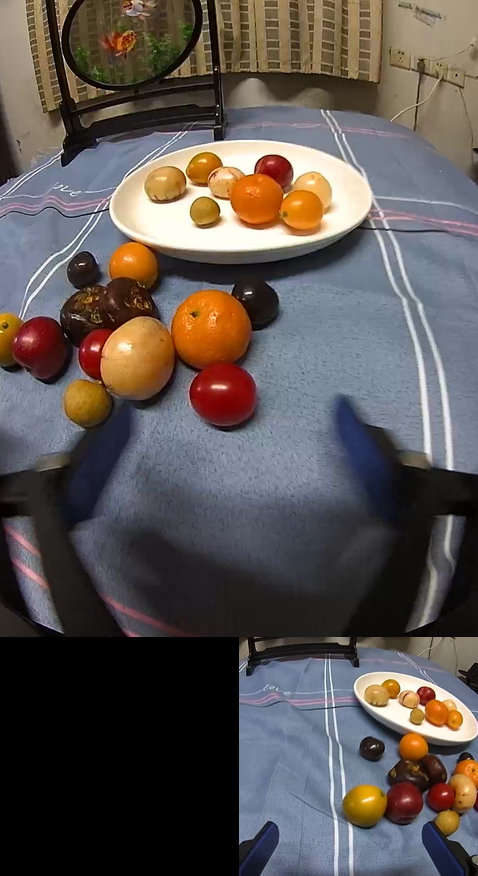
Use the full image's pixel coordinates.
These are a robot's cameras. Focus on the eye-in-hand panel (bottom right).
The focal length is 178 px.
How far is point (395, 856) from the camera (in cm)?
14.7
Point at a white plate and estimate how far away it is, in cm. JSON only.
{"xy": [408, 730], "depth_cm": 22.6}
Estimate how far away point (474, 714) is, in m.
0.35
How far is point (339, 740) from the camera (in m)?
0.25
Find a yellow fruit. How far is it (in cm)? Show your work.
Pixel: (364, 805)
Opposite edges: (342, 800), (385, 810)
Size in pixels = √((385 − 342)² + (810 − 800)²) = 44 px
Real size ≈ 3.9 cm
Depth = focal length × real size / size in pixels = 178 × 3.9 / 44 = 15.8 cm
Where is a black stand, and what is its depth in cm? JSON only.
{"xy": [303, 654], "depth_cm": 50.7}
